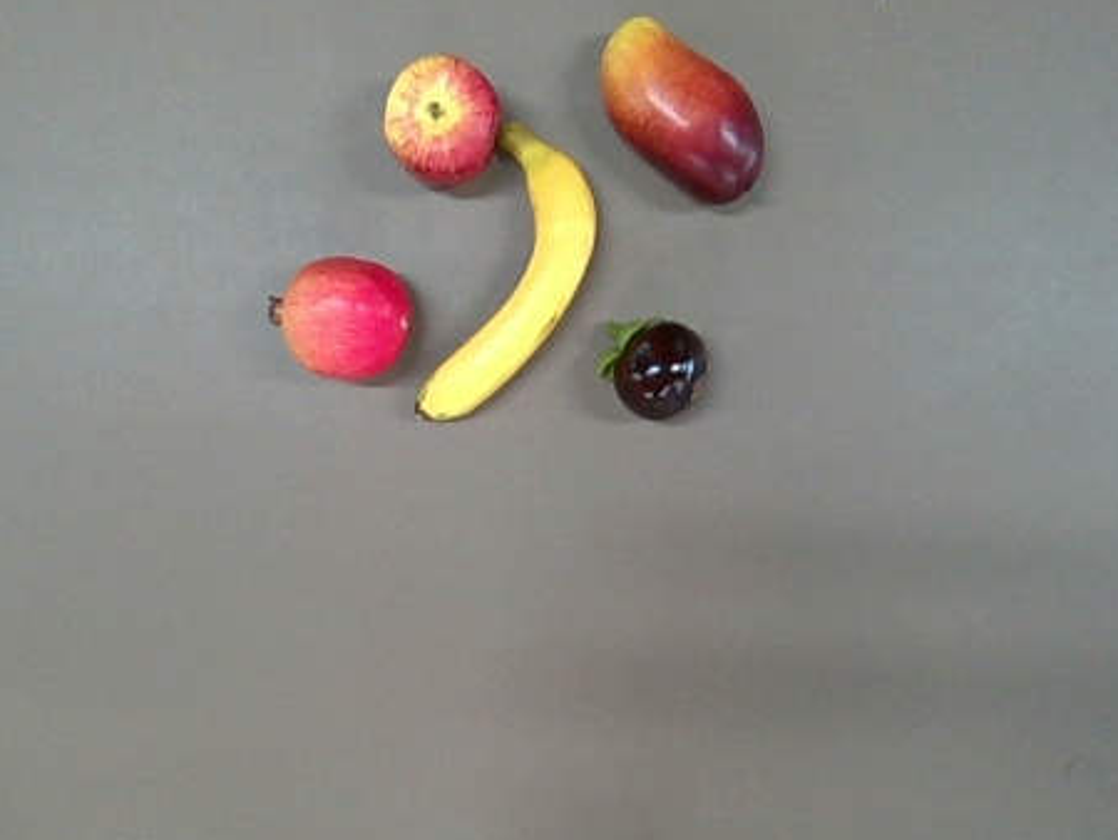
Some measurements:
What does the apple near x=440, y=108 measure across (cm)?
Answer:
7.1
What's the camera's distance to the apple near x=440, y=108 (cm)?
Answer:
55.2
